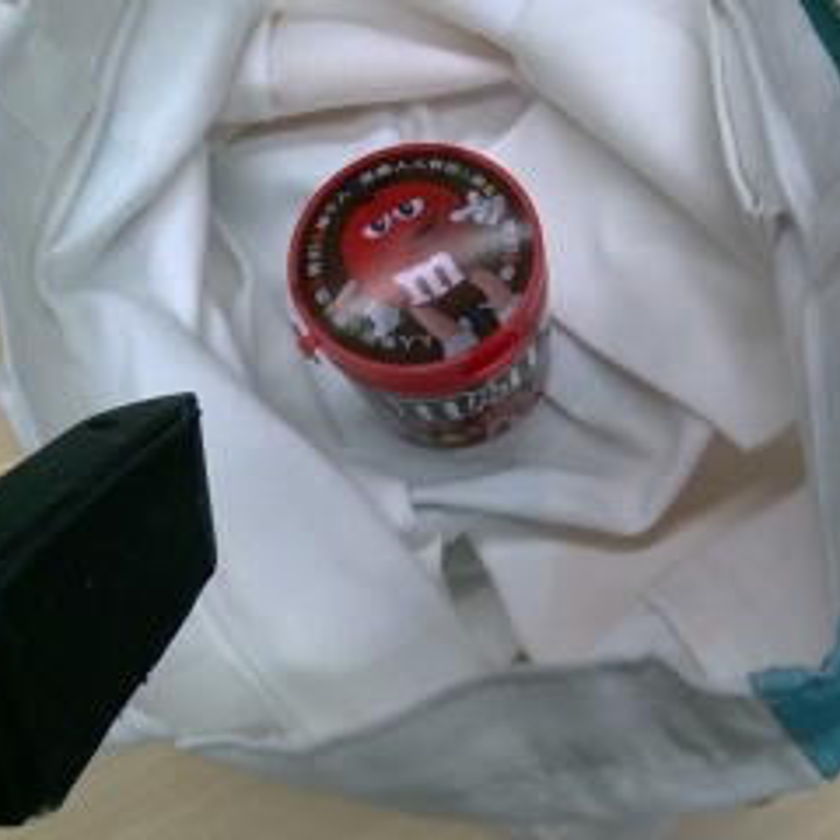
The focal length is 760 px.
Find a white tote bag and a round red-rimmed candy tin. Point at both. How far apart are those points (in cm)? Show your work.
White tote bag: at (547, 628), depth ≈ 20.7 cm
Round red-rimmed candy tin: at (418, 250), depth ≈ 18.5 cm
Gap in the image plane ≈ 10.3 cm
Depth gap = 20.7 - 18.5 = 2.2 cm
Straight-line distance = √(gap in the image plane² + depth gap²) = √(10.3² + 2.2²) = 10.5 cm
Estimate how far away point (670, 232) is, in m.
0.265
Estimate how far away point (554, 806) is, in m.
0.143
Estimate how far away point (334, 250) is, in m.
0.188
